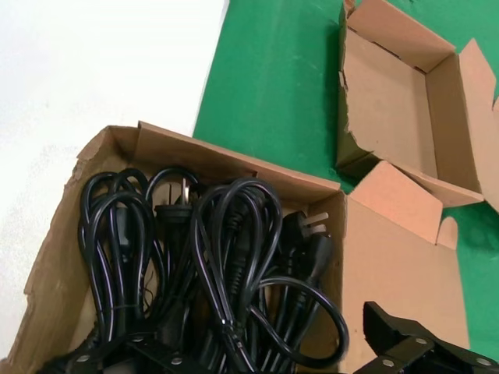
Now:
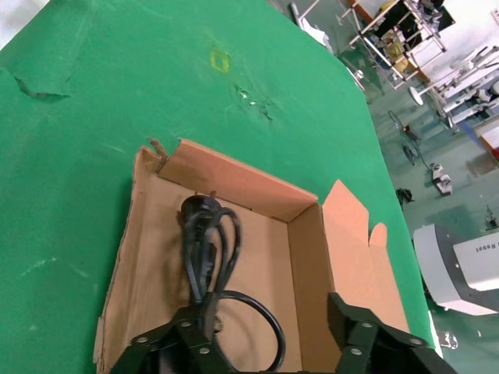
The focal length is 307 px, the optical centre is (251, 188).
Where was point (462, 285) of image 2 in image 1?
out of view
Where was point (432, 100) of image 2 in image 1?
out of view
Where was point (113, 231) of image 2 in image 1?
[324, 51]
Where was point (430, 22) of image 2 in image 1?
out of view
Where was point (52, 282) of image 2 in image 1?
[302, 67]
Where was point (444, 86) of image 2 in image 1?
out of view
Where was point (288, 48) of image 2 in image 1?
out of view
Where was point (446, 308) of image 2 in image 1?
out of view
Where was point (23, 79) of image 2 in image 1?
out of view
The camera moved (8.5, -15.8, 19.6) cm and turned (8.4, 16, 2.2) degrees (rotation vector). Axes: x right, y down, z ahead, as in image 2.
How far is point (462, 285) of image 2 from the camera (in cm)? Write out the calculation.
In image 1: out of view, so can't triangulate
Estimated depth: about 190.7 cm
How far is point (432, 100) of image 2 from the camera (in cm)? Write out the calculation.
In image 1: out of view, so can't triangulate
Estimated depth: about 525.3 cm
